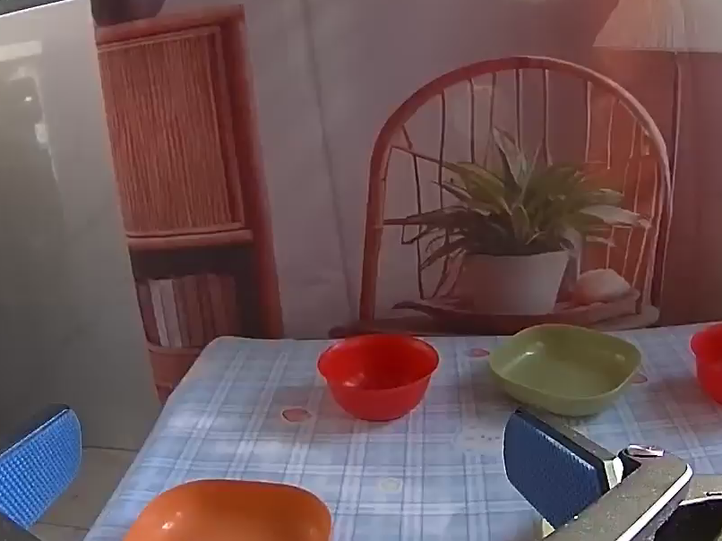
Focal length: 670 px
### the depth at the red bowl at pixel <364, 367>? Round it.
Roughly 63 cm from the viewpoint.

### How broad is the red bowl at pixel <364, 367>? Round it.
Best guess: 10 cm.

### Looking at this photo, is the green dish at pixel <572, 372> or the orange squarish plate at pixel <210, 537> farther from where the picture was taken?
I'd go with the green dish.

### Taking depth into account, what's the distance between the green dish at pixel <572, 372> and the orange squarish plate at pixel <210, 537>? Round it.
Looks like 38 cm.

